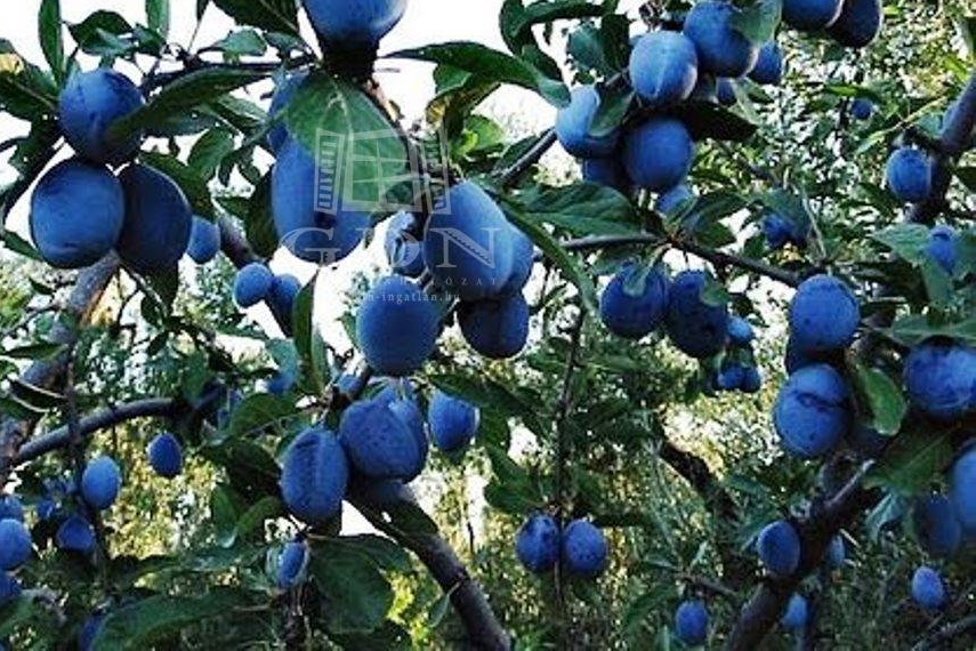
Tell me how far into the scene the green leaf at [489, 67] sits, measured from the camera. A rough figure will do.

59 cm

